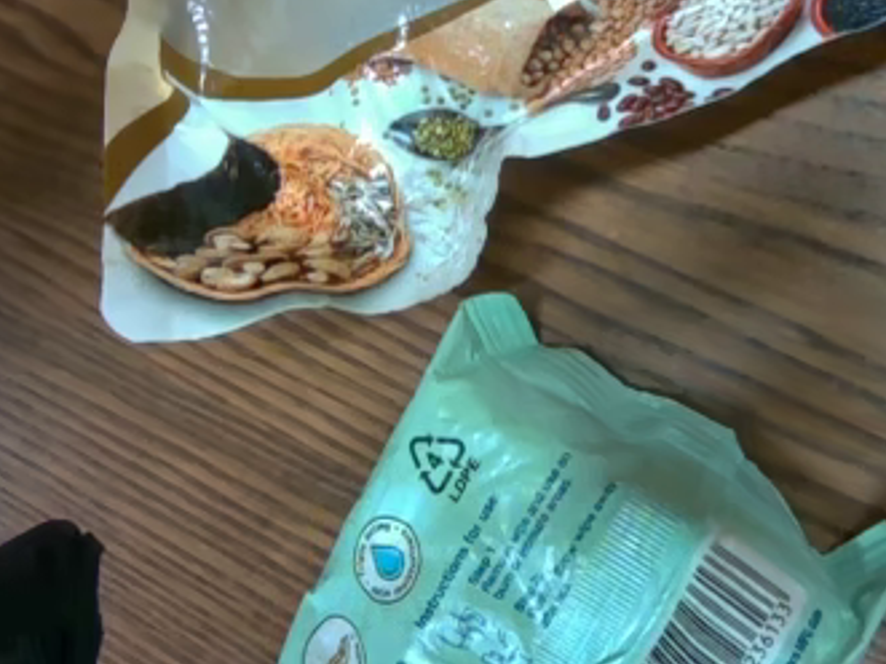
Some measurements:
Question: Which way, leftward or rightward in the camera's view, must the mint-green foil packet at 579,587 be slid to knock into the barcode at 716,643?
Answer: rightward

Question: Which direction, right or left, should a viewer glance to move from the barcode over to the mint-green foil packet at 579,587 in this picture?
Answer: left

